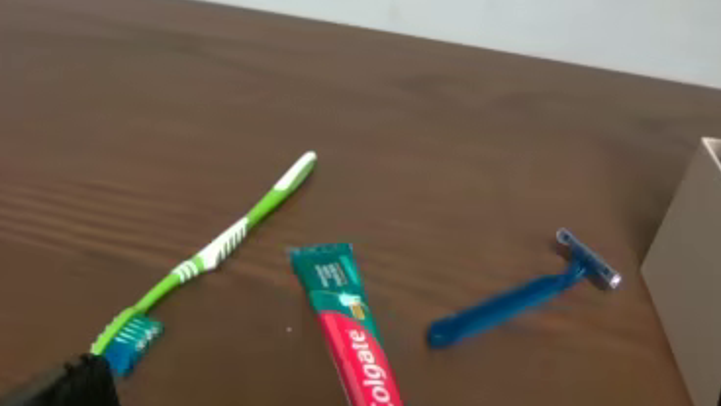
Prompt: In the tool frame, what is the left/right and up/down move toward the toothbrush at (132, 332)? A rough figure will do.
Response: Left 12 cm and down 12 cm.

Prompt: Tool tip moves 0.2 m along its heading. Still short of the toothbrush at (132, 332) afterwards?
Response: No.

